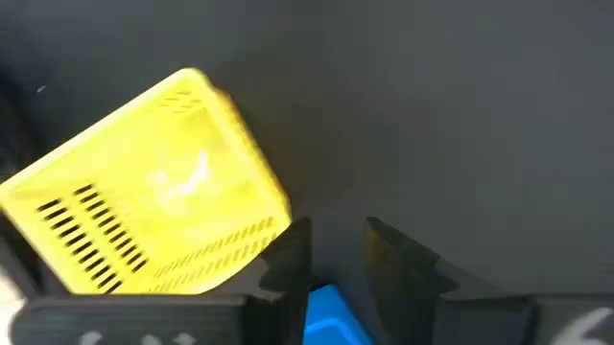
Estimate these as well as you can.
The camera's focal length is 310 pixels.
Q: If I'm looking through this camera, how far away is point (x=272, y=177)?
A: 24.0cm.
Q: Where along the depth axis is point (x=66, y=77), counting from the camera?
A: 22.8cm.
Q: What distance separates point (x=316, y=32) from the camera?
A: 20.4cm.
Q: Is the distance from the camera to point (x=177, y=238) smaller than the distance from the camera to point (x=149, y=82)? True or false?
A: False.
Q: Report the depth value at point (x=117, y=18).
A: 21.1cm.
